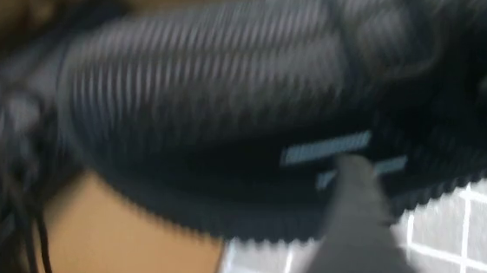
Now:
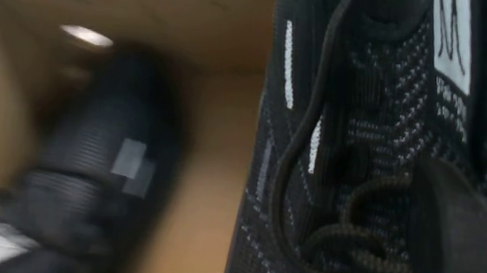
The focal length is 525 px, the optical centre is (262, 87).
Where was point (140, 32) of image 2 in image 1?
out of view
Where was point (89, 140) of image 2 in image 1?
[53, 67]
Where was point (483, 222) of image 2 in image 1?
on the gripper
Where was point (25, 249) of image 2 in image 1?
out of view
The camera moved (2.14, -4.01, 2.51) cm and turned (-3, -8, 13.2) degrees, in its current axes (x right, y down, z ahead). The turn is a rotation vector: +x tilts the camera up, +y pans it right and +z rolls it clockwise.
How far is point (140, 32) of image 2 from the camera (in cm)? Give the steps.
In image 1: out of view, so can't triangulate
Estimated depth ≈ 36.9 cm
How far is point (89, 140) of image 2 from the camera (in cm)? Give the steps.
In image 1: (53, 67)
Lens distortion: small
Without the rotation = (53, 67) rotated by (3, 8, -13.2) degrees = (131, 79)
Parallax in y = 79 − 140 = -61 px
Pixels from centre = 79 − 87 = -8 px
Depth = (focal length × move down − pixels from centre × move ahead) / parallax = (525 × (-4.01) − (-8) × 2.51) / (-61) = (-2105.25 − (-20.08)) / (-61) = -2085.17 / (-61) = 34.2 cm
